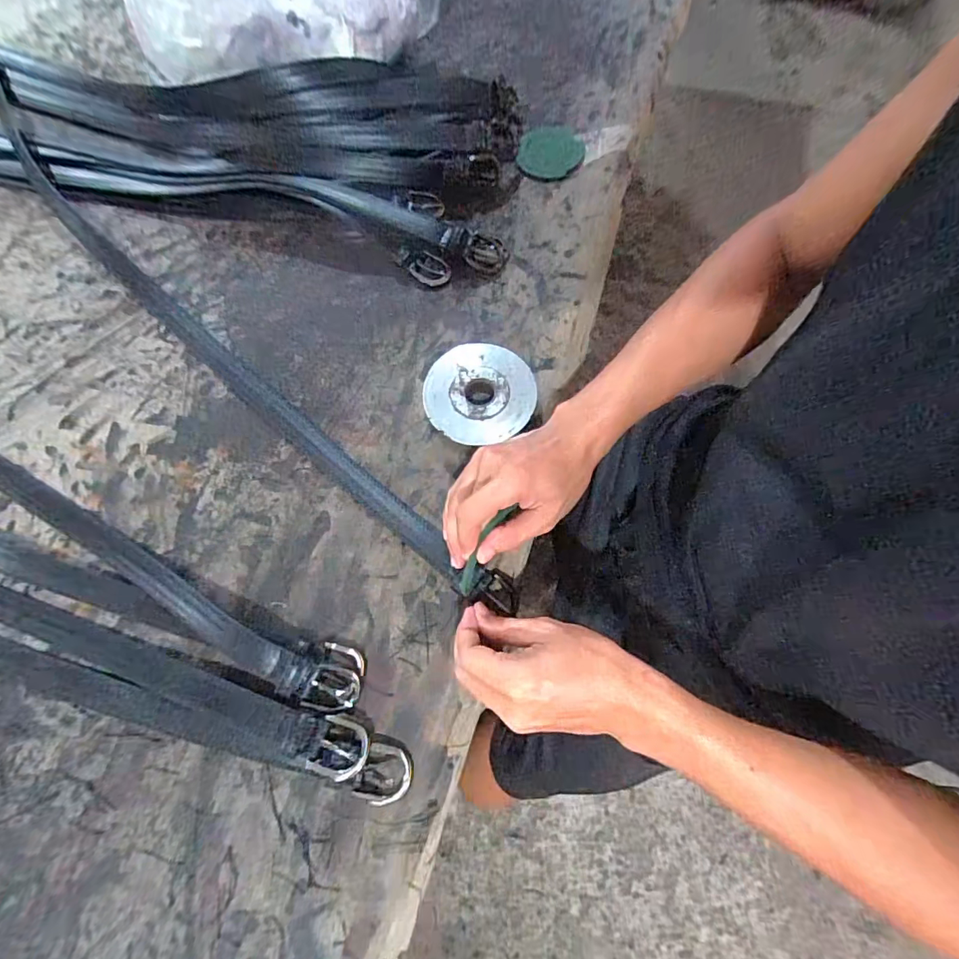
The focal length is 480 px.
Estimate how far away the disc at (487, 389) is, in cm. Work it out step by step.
Edges: (421, 395), (538, 395)
Real size ≈ 10.2 cm
Size in the image = 538 − 421 = 117 px
Depth = focal length × real size ÷ size in the image = 480 × 10.2 ÷ 117 = 41.8 cm
